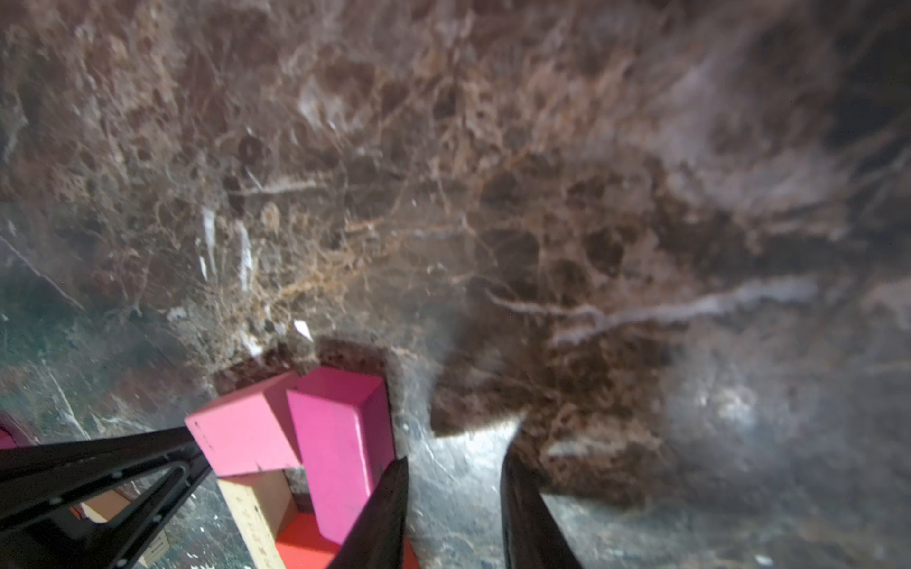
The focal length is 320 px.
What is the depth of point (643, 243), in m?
0.065
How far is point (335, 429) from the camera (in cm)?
9.8
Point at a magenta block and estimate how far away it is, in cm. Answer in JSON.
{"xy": [339, 404], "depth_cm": 9.5}
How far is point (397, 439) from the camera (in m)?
0.110
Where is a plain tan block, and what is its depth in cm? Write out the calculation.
Pixel: (257, 494)
Endpoints: (239, 529), (294, 504)
Size in pixels = √((294 − 239)² + (529 − 504)²) = 60 px
True size ≈ 2.7 cm
Depth = focal length × true size / size in pixels = 320 × 2.7 / 60 = 14.4 cm
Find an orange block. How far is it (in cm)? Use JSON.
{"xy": [305, 550], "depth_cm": 12.9}
